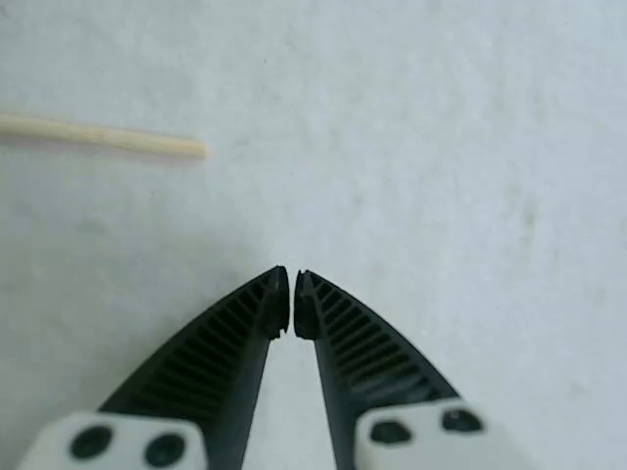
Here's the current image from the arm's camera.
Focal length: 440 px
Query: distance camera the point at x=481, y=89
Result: About 8.5 in.
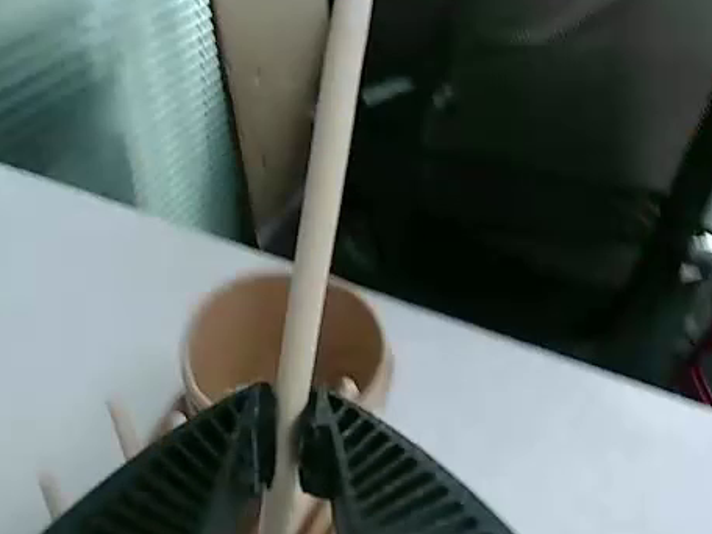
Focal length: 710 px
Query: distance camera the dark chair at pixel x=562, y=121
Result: About 30.0 in.
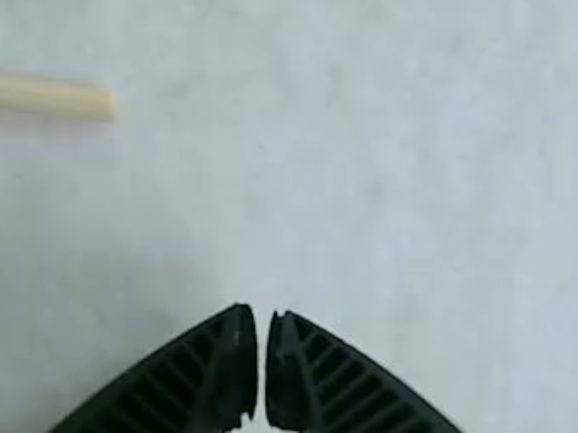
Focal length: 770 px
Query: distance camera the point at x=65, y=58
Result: About 6.7 in.
